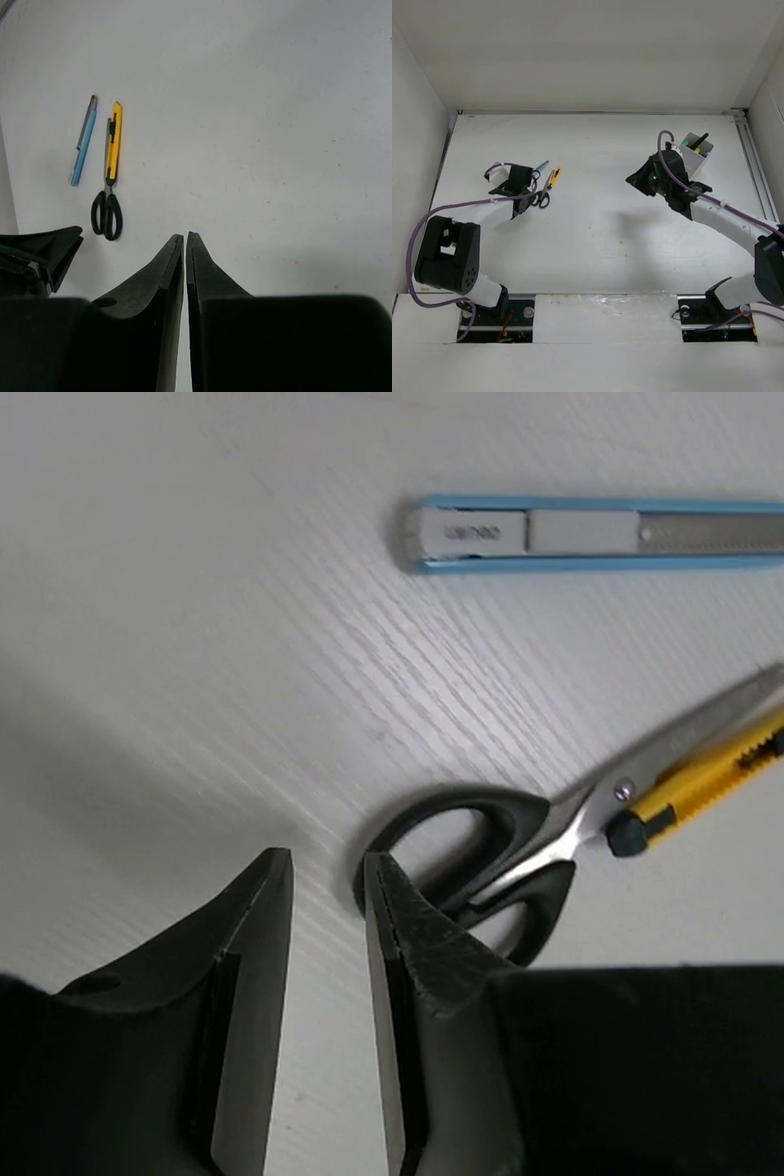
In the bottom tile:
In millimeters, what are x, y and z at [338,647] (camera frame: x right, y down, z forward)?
(-13, -34, 161)

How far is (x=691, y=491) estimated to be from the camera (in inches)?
7.31

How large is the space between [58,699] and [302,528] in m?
0.070

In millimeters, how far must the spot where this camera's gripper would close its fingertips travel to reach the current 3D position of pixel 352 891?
30

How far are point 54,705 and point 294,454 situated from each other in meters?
0.080

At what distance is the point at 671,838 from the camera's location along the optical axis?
0.697 feet

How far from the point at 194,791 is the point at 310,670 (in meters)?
0.042

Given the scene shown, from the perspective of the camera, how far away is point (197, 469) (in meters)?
0.141

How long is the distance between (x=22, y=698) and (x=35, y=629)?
0.051 feet

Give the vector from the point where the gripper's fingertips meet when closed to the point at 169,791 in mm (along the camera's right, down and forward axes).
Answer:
(-39, -17, 5)

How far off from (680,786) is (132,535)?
0.166m

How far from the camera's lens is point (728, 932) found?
231 millimetres

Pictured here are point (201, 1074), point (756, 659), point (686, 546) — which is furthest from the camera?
point (756, 659)

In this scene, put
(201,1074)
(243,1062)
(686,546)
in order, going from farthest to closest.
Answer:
(686,546) > (243,1062) > (201,1074)

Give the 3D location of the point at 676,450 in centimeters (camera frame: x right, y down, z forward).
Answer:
(7.9, -9.2, 18.2)

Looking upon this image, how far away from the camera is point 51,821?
145 millimetres

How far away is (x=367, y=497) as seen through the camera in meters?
0.155

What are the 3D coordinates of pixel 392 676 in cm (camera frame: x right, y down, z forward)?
(0.0, -2.8, 16.7)

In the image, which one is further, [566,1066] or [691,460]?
[691,460]

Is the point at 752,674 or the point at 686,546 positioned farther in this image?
the point at 752,674

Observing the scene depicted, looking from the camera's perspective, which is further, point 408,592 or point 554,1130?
point 408,592

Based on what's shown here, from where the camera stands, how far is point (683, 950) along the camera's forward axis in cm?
22.6

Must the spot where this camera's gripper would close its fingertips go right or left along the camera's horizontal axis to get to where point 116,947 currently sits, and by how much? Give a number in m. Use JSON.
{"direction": "left", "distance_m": 0.054}

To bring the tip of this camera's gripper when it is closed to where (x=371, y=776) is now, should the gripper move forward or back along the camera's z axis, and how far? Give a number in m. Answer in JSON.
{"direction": "forward", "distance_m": 0.022}

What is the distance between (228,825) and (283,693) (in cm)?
3.6

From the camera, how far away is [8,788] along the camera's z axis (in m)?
0.141

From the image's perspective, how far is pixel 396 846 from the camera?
17.8 centimetres
